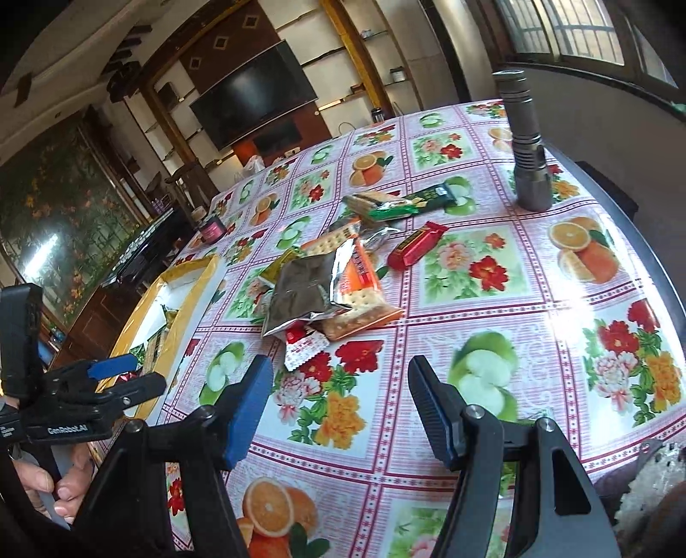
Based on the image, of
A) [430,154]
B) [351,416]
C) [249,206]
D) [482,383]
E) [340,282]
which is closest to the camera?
[482,383]

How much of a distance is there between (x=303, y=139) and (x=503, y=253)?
101.90 inches

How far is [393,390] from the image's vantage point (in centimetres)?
17.2

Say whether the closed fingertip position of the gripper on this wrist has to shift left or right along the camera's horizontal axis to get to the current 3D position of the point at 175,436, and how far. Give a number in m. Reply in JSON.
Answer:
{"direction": "left", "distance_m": 0.051}

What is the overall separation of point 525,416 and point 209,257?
18.49 inches

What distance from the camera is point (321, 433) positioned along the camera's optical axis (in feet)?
0.557

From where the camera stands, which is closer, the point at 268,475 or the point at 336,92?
the point at 268,475

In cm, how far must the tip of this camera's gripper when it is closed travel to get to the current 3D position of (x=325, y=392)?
7.9

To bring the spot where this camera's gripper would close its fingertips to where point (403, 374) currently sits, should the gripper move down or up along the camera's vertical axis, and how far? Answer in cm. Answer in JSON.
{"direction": "down", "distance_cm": 2.3}

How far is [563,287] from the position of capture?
0.514 ft

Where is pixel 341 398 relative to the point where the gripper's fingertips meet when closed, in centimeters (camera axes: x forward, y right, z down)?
(5.6, 0.0, 4.3)

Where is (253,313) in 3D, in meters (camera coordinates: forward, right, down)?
(0.303, -0.103, 0.028)

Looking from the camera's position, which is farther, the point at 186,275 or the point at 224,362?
the point at 186,275

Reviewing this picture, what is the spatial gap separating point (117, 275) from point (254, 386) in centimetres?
197.0

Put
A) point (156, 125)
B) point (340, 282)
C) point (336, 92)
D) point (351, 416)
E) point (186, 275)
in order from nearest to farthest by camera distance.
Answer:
point (351, 416) → point (340, 282) → point (186, 275) → point (336, 92) → point (156, 125)

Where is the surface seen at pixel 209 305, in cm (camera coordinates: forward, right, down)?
(36.9, -20.0, 2.3)

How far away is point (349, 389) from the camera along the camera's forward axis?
18.8 centimetres

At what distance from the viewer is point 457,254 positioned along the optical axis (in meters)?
0.234

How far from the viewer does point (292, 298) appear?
0.218 m

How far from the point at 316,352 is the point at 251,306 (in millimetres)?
146

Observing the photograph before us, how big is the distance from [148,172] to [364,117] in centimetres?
291.7

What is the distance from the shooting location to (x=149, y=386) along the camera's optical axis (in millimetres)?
146

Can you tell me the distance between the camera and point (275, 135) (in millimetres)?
2281

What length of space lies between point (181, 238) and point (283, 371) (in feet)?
6.752

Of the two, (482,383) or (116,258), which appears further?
(116,258)

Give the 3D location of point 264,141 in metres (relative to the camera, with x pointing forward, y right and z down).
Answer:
(2.343, -0.778, -1.531)

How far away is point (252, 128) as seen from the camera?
2.167m
